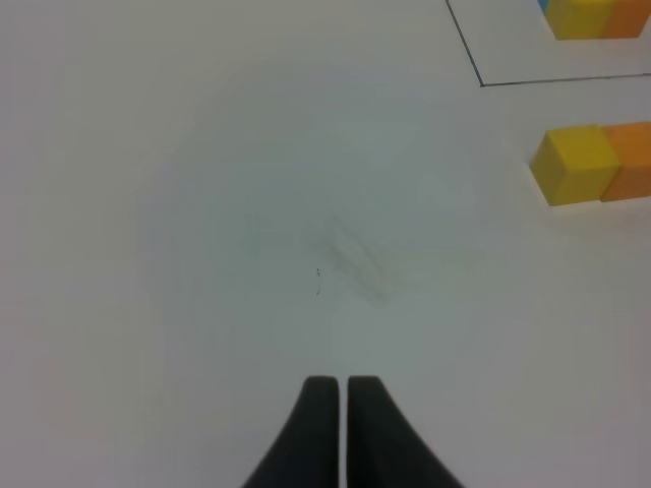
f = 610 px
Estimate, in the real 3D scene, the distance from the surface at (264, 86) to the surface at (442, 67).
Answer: ~0.137 metres
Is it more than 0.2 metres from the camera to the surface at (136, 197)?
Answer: Yes
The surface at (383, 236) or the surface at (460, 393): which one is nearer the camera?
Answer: That would be the surface at (460, 393).
